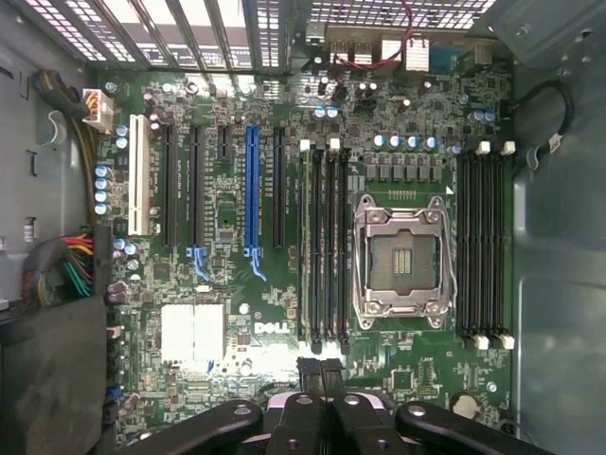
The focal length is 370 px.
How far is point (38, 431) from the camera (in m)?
0.18
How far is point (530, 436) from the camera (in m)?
0.28
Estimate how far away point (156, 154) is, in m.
0.28
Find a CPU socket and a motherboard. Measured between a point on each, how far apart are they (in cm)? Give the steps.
CPU socket: pixel (402, 261), depth ≈ 29.0 cm
Motherboard: pixel (310, 215), depth ≈ 28.7 cm
Difference across the image ≈ 8.0 cm
Depth difference = 29.0 - 28.7 = 0.3 cm
Distance = sqrt(difference across the image^2 + depth difference^2) = sqrt(8.0^2 + 0.3^2) = 8.0 cm
